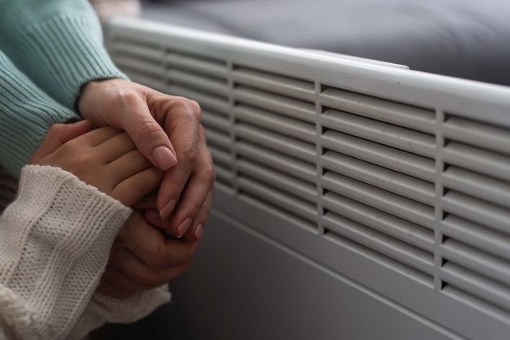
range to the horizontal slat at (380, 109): 32.0 inches
